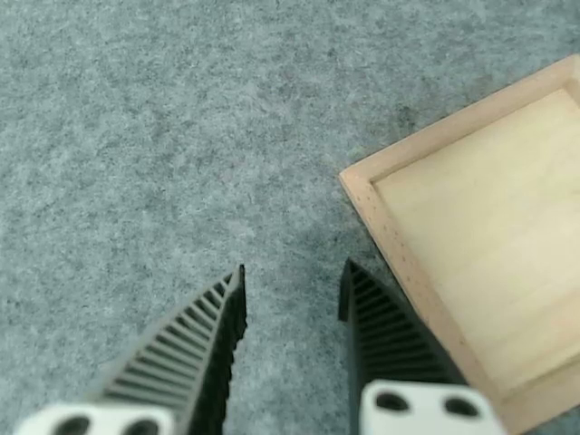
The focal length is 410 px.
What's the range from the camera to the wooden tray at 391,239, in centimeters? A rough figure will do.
17 centimeters
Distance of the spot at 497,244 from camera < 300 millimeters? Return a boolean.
true
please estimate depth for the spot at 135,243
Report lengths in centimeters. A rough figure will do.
19 centimeters
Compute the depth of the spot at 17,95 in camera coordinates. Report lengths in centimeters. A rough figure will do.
22 centimeters
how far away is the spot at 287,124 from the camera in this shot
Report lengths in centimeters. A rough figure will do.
20 centimeters
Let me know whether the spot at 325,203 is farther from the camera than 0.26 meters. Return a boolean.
false
